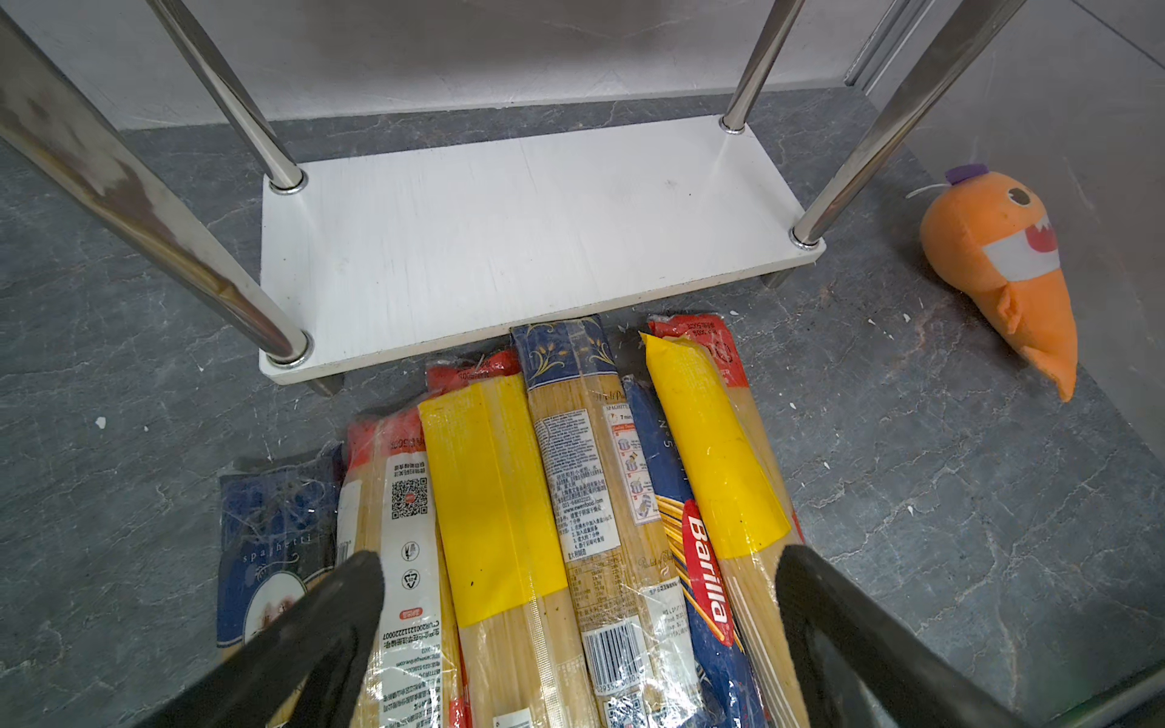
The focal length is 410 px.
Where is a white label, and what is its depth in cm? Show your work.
Pixel: (584, 517)
Endpoints: (550, 491), (604, 478)
Apparent size = sqrt((604 - 550)**2 + (491 - 478)**2) = 56 px
True size ~ 3.7 cm
Depth = focal length * true size / apparent size = 410 * 3.7 / 56 = 27.1 cm
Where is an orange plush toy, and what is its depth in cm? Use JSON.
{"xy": [989, 236], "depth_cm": 41.7}
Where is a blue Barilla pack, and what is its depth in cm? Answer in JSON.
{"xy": [718, 648], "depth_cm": 25.6}
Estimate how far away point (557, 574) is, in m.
0.255
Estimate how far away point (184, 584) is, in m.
0.284
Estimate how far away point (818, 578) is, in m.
0.081
